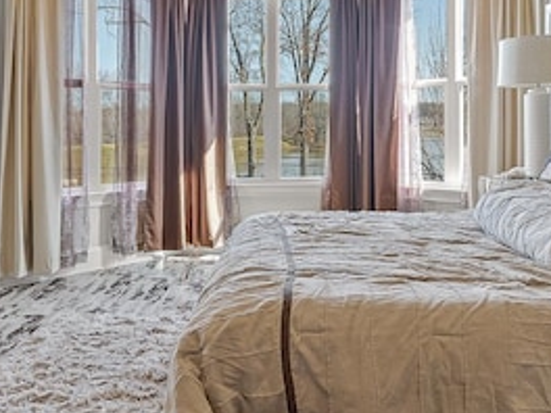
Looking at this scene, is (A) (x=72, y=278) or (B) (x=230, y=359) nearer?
(B) (x=230, y=359)

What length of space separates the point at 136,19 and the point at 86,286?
1.92 m

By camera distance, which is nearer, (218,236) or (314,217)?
(314,217)

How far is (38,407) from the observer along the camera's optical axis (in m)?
2.27

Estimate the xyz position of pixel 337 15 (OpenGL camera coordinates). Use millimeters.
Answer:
(459, 1436, -4756)

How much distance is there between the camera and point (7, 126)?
3.96 m

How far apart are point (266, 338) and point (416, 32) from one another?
3.80m

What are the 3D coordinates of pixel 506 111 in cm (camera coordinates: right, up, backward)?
(143, 60, -399)

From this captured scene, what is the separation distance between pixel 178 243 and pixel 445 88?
7.28ft

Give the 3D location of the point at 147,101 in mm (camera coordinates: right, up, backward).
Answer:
(-933, 772, -4659)

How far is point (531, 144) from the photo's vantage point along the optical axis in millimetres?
3492

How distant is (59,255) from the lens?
424 cm

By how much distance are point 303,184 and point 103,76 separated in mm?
1709

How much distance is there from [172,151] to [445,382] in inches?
144

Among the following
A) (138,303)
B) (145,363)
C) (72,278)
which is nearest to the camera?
(145,363)

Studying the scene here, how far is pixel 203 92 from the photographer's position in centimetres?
478

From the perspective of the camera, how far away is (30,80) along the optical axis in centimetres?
402

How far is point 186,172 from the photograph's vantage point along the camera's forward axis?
480 cm

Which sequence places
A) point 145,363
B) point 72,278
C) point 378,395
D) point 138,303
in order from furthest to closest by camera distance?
point 72,278, point 138,303, point 145,363, point 378,395

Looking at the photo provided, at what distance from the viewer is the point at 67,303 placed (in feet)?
12.1

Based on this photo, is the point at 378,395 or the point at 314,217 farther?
the point at 314,217

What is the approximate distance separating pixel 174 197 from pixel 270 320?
11.4 ft

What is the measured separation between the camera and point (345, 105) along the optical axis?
4.78m
